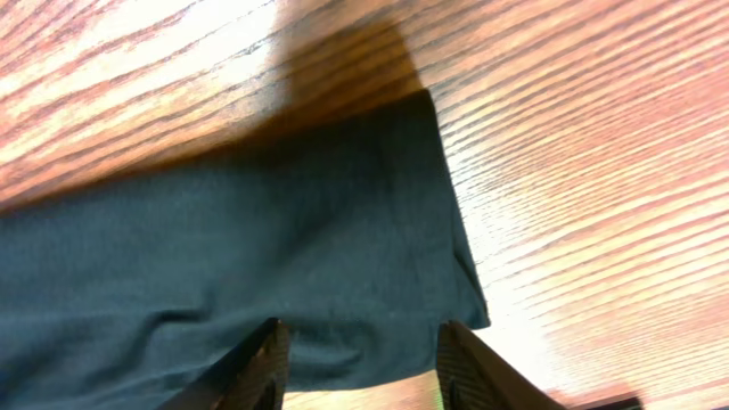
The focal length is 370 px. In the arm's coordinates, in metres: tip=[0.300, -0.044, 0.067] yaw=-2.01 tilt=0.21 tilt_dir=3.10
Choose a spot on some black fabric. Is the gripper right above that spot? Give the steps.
Black fabric: at (304, 234)
Going straight down, the gripper lands at: (348, 189)
Offset right in the image ≈ -0.019 m
Offset up in the image ≈ -0.020 m
Image right, in the arm's axes = (cos(yaw), sin(yaw)) = (cos(-2.01), sin(-2.01)) = (-0.425, -0.905)
Image up, in the arm's axes = (-sin(yaw), cos(yaw)) = (0.905, -0.425)
Move = offset right × image right + offset up × image up = -0.019 × (-0.425, -0.905) + (-0.020) × (0.905, -0.425) = (-0.010, 0.026) m
New position = tip + move = (0.300, -0.044) + (-0.010, 0.026) = (0.290, -0.018) m
Length of the move = √((-0.010)² + 0.026²) = 0.028 m
Lined up (within 0.02 m)? 0.028 ≥ 0.02, so no
